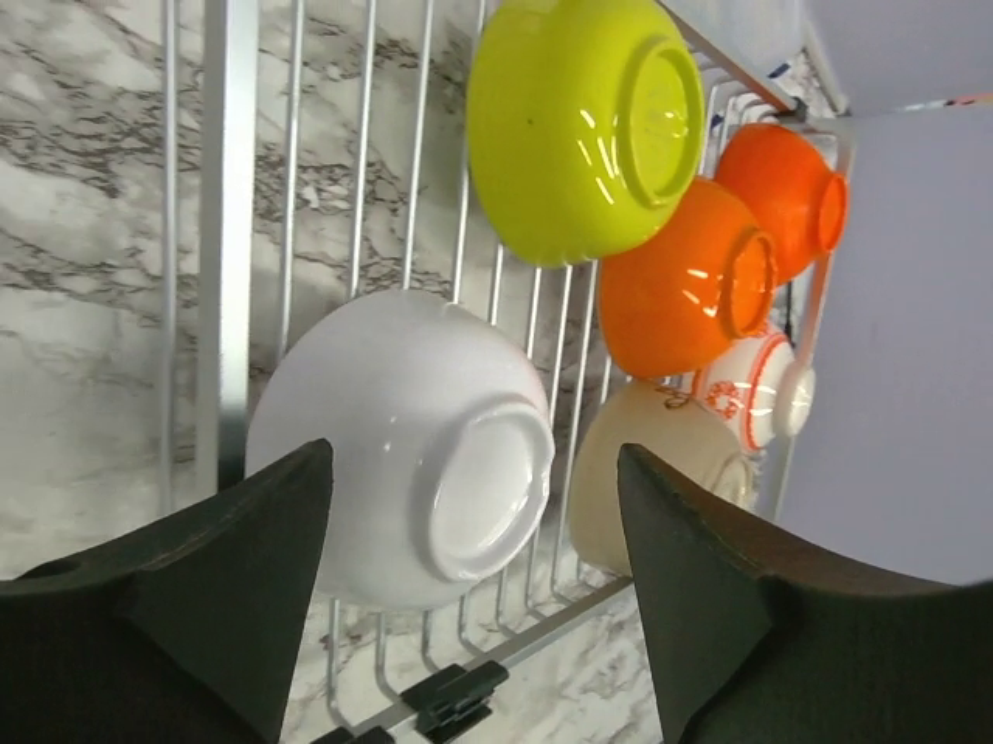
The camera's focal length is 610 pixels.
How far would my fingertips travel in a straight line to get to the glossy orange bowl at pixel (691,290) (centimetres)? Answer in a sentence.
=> Measured at the fingertips, my distance to the glossy orange bowl at pixel (691,290) is 18.2 centimetres.
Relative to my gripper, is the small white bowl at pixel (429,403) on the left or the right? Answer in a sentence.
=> Horizontally, the small white bowl at pixel (429,403) is offset from the gripper to the left.
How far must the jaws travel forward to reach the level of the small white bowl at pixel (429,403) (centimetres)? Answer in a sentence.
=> Measured along the approach axis, the fingertips are short of the small white bowl at pixel (429,403) by 2.3 centimetres.
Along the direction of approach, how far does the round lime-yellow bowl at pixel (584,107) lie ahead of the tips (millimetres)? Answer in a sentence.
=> The approach depth from the fingertips to the round lime-yellow bowl at pixel (584,107) is about 120 millimetres.
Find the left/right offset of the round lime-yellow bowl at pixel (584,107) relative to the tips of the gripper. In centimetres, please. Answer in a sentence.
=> Lining my fingers up with the round lime-yellow bowl at pixel (584,107) takes a sideways move of 3.5 centimetres right.
